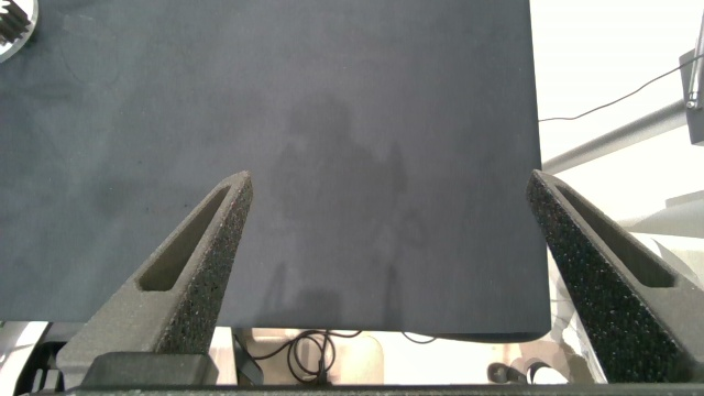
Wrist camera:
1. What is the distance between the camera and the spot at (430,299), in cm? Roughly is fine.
35
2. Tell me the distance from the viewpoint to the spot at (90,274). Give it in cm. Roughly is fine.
30
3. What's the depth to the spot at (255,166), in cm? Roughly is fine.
34
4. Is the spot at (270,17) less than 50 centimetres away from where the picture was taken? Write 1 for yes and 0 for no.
1
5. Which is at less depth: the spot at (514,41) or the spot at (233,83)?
spot at (233,83)
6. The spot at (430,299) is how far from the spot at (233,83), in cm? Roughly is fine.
29
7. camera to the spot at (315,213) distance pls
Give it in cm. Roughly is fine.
34
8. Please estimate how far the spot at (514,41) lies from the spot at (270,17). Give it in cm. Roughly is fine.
28
